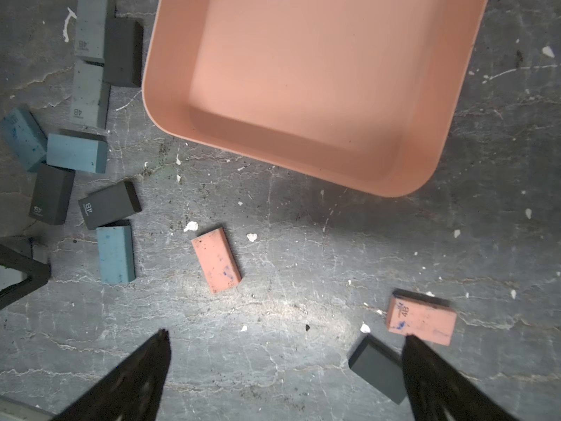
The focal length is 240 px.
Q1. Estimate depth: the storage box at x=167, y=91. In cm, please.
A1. 16.7cm.

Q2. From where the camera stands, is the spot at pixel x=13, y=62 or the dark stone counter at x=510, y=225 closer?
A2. The dark stone counter at x=510, y=225.

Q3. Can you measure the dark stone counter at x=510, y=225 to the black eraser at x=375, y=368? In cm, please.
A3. 14.2cm.

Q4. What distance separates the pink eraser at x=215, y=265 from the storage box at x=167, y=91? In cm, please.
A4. 12.2cm.

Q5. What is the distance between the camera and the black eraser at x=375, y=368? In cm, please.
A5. 17.8cm.

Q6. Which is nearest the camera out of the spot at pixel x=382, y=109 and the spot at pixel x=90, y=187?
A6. The spot at pixel x=382, y=109.

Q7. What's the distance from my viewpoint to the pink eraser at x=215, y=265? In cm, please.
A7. 18.8cm.

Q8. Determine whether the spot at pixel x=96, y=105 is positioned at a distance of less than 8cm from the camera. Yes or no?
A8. No.

